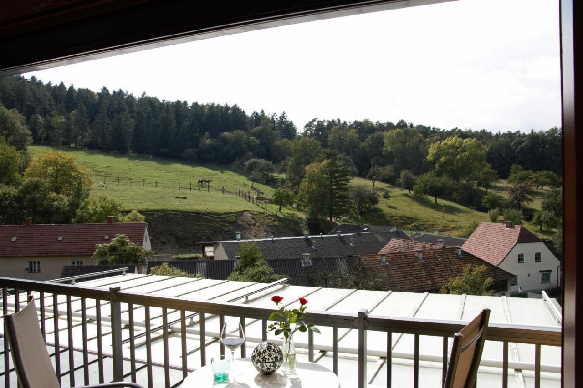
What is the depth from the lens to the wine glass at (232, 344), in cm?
146.1
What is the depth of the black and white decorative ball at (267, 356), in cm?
136.1
